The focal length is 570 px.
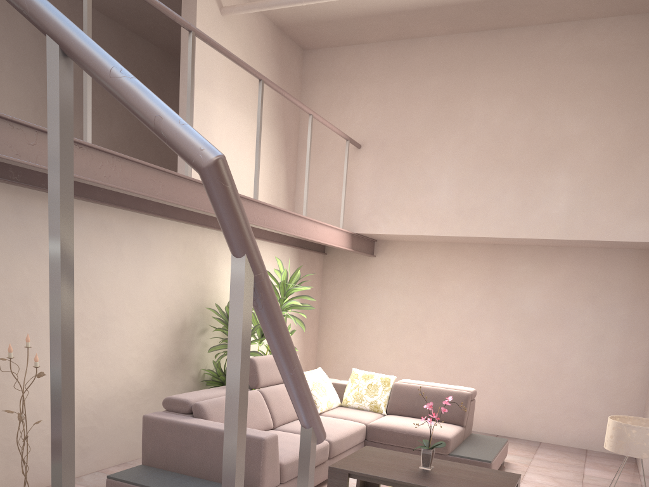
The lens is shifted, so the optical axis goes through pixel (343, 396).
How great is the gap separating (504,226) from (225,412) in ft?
18.3

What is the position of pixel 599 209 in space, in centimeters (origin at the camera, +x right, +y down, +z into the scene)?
(250, -183, 560)

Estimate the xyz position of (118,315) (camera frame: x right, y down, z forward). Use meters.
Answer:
(-1.77, -0.64, 4.52)

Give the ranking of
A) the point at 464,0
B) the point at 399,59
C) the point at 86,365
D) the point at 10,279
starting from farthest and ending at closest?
1. the point at 399,59
2. the point at 464,0
3. the point at 86,365
4. the point at 10,279

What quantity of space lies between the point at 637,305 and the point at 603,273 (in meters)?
0.50

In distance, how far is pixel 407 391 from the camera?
225 inches

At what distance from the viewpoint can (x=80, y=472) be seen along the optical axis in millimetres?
4394

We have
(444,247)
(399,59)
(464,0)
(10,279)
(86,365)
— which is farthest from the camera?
(444,247)

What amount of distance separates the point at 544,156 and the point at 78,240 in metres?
4.42

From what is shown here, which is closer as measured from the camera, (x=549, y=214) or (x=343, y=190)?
(x=549, y=214)

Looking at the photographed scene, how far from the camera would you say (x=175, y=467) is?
3927mm

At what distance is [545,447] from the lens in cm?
652

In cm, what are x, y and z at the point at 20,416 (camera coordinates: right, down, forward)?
(-206, 12, 366)

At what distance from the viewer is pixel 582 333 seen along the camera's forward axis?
643cm

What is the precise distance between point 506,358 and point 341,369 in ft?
7.06

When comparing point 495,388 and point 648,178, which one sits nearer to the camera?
point 648,178

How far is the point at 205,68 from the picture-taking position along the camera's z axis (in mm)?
5174

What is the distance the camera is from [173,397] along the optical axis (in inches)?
162

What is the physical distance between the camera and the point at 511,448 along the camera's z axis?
633cm

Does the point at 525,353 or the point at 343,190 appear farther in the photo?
the point at 525,353

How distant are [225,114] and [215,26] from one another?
719mm

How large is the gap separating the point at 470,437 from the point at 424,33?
4211 mm

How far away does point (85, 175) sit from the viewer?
3.23m
